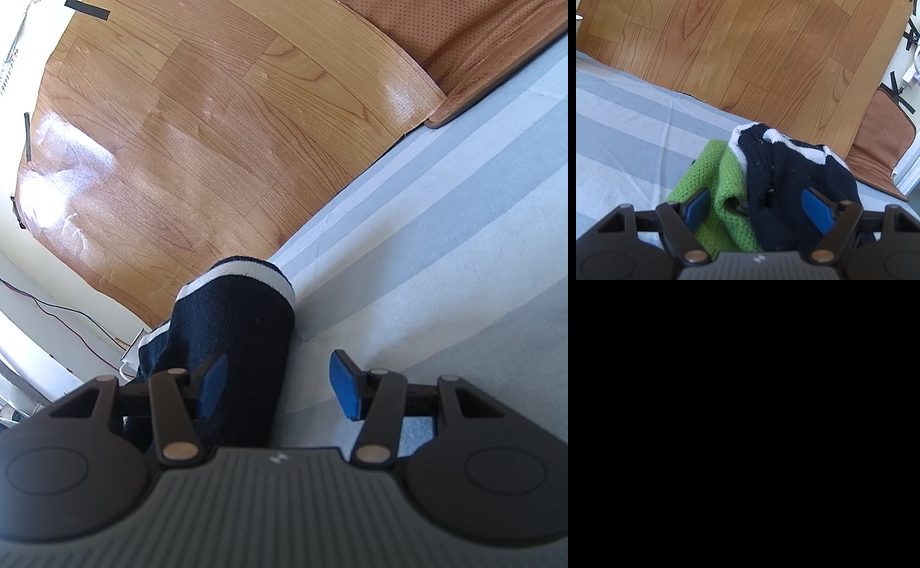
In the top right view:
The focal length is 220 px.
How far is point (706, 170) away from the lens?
168 millimetres

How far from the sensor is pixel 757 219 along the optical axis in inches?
5.04

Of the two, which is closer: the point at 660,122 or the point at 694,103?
the point at 660,122

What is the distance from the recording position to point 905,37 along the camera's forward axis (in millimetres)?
425

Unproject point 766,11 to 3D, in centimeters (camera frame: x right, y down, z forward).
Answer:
(3.4, -25.1, 36.7)

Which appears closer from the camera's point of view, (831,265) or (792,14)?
(831,265)

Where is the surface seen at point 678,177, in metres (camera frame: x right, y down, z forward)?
(-0.068, 0.036, 0.199)

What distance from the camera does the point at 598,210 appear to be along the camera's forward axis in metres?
0.122

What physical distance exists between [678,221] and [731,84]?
1.246 ft

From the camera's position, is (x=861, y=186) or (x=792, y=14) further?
(x=861, y=186)

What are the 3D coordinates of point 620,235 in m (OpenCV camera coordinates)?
(-0.047, 0.034, 0.063)

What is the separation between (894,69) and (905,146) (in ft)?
1.001

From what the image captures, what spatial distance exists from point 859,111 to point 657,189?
1.652 ft

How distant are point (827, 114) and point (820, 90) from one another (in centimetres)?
6.2

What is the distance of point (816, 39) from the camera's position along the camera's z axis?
1.342ft

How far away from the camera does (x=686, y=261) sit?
5.7 centimetres

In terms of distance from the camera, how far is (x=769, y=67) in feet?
1.404

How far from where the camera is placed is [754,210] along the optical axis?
13.1 centimetres

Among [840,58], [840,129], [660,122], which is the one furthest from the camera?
[840,129]

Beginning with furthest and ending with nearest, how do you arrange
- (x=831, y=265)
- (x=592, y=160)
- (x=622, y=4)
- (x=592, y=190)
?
(x=622, y=4) > (x=592, y=160) > (x=592, y=190) > (x=831, y=265)

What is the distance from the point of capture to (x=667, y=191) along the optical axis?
17.7 cm

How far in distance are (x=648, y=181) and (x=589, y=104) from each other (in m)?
0.143

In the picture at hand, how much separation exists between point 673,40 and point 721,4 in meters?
0.116
